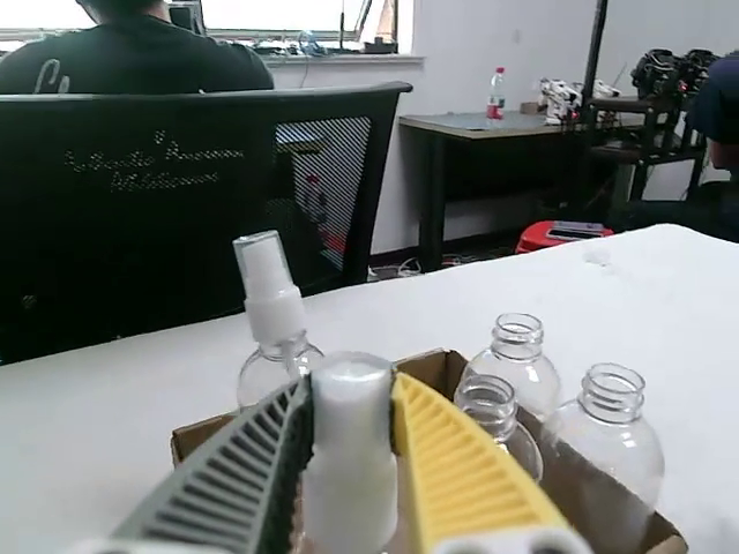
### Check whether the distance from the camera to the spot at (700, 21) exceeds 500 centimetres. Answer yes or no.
no

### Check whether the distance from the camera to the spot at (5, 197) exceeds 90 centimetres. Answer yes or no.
no

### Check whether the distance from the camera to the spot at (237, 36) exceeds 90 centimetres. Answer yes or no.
yes

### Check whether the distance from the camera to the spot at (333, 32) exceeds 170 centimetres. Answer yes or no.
yes

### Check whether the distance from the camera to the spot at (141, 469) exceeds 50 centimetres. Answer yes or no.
no

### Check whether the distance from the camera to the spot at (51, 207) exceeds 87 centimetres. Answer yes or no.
no

